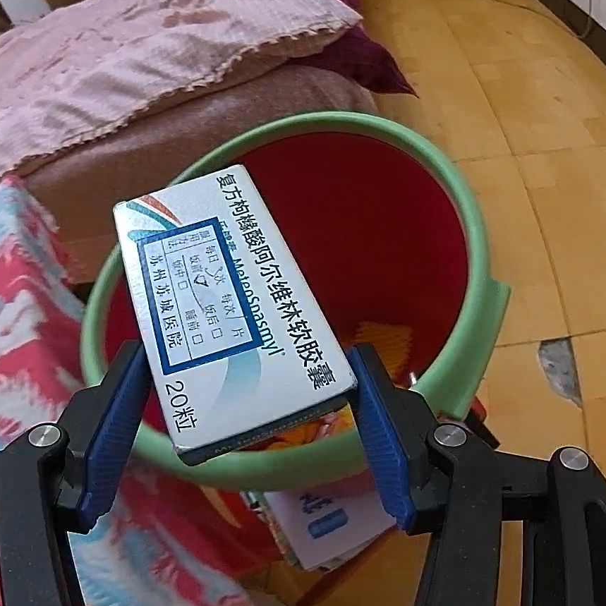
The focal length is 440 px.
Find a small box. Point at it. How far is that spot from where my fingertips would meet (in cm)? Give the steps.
Where the fingertips would meet: pixel (255, 358), depth ~ 12.9 cm
Small box: pixel (247, 361), depth ~ 10.8 cm
Ahead = object depth - fingertip depth = 10.8 - 12.9 = -2.1 cm
Right of the fingertips ~ -0.2 cm
Down from the fingertips ~ -0.5 cm
Total distance = sqrt(ahead**2 + right**2 + down**2) = sqrt((-2.1)**2 + (-0.2)**2 + (-0.5)**2) = 2.2 cm
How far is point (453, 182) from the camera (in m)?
0.220
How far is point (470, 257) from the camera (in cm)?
19.6
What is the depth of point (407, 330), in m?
0.412
